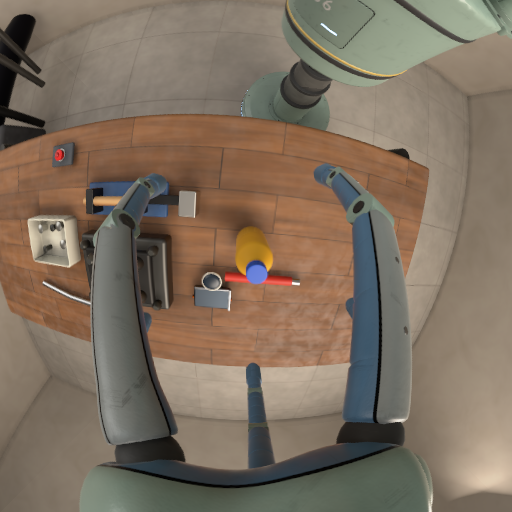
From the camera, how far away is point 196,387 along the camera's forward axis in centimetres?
179.9

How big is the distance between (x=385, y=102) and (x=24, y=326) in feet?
13.821

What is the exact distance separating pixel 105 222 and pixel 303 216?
0.461m

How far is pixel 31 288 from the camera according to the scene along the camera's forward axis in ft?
1.619

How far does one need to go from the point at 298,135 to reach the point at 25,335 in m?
3.333

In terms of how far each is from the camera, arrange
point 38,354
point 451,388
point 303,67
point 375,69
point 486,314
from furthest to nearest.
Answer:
point 38,354 > point 451,388 > point 486,314 > point 303,67 > point 375,69

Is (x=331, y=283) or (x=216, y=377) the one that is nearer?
(x=331, y=283)

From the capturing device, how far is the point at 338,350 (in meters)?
0.643

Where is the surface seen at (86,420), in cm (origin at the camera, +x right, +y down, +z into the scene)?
(-197.4, 191.6, 146.4)

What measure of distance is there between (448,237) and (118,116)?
110.02 inches

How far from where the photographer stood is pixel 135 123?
38.3 centimetres

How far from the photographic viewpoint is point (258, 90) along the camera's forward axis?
82.5 cm

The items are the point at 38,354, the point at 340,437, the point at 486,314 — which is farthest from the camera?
the point at 38,354

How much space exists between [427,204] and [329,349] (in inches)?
59.87

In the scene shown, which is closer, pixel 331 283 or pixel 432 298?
pixel 331 283

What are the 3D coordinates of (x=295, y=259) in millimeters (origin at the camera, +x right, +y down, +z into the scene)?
(95, 8, 521)

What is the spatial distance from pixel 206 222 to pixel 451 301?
7.430ft

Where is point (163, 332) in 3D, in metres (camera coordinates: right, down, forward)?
(-0.269, 0.223, 0.571)

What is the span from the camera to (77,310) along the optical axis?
532 millimetres

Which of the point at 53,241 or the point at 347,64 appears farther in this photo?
the point at 53,241

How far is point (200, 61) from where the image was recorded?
0.938 m

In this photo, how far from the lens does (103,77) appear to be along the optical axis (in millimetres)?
875

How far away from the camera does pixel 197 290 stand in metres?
0.512
